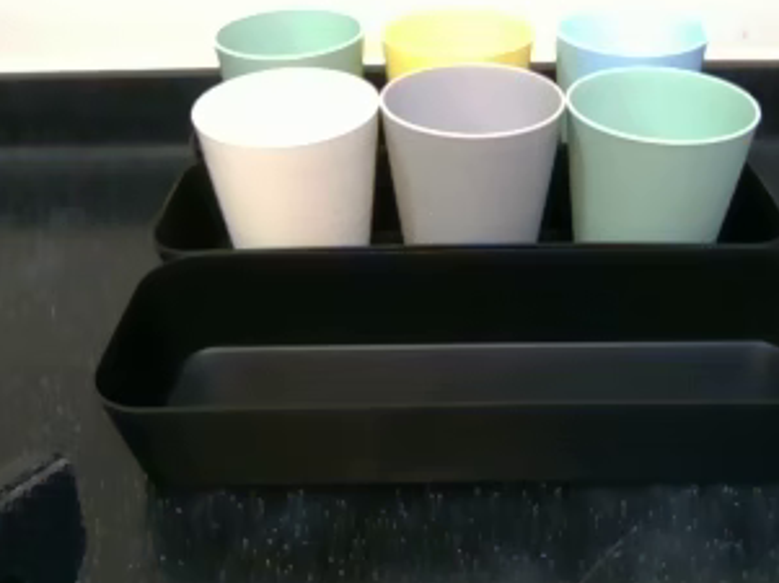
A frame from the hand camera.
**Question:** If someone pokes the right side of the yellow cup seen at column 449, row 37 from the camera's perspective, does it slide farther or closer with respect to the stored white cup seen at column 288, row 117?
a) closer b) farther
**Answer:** a)

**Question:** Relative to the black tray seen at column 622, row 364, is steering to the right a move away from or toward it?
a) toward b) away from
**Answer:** a)

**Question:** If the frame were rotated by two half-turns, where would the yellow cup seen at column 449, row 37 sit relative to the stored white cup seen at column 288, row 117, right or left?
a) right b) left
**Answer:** a)

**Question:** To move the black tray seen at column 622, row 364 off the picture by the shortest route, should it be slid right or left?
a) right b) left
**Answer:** a)

